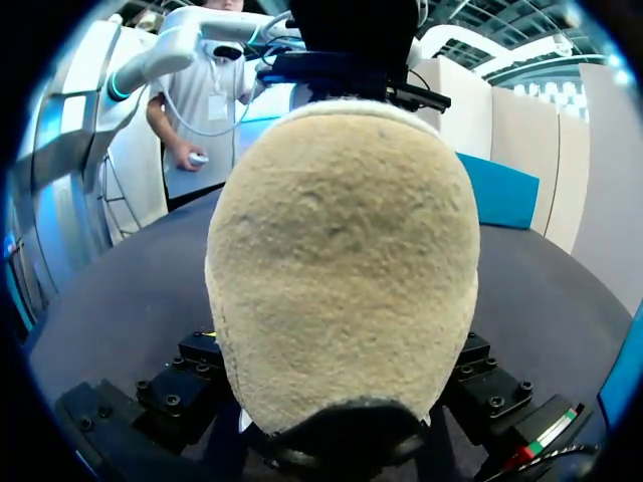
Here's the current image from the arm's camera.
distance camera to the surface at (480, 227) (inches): 14.3
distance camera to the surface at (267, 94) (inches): 56.9
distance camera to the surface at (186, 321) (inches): 5.1
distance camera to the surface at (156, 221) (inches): 13.9
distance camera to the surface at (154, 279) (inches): 6.7
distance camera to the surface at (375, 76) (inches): 3.9
